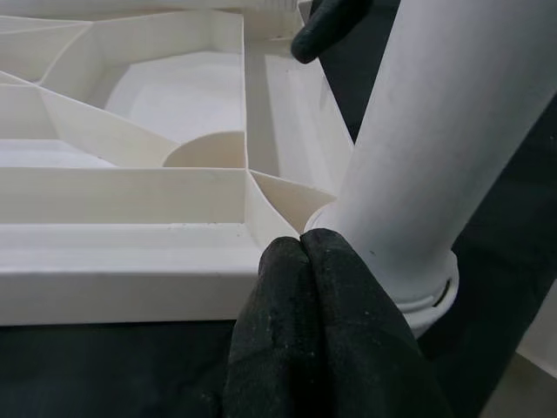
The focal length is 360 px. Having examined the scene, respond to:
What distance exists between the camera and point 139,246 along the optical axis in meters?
0.168

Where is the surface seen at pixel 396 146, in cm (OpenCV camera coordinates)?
(3.1, -1.7, 9.7)

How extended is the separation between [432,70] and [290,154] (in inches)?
6.25

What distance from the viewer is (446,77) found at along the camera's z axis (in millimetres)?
83

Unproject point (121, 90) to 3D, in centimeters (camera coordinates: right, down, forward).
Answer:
(-13.0, -9.5, 28.5)

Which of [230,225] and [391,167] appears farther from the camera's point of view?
[230,225]

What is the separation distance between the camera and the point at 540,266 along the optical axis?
0.682 ft

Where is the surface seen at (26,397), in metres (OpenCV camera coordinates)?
(-0.096, 0.071, 0.133)

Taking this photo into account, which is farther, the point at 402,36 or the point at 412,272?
the point at 412,272

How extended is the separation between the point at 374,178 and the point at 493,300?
0.422ft

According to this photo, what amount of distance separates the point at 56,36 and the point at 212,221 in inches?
8.37

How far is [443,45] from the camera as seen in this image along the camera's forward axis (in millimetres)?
81

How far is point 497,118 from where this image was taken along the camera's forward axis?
0.086 meters

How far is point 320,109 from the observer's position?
256mm

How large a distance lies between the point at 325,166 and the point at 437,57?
0.147m

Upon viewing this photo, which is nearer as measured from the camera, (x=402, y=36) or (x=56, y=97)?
(x=402, y=36)

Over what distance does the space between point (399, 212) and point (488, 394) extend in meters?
0.119

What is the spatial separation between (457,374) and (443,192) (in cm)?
11.0

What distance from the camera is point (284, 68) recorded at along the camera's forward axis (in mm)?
325

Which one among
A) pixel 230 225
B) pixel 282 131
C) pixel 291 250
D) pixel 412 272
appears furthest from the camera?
pixel 282 131

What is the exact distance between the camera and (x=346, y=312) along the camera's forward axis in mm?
63

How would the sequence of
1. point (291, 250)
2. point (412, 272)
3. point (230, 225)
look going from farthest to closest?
point (230, 225), point (412, 272), point (291, 250)

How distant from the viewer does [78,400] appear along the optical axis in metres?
0.134
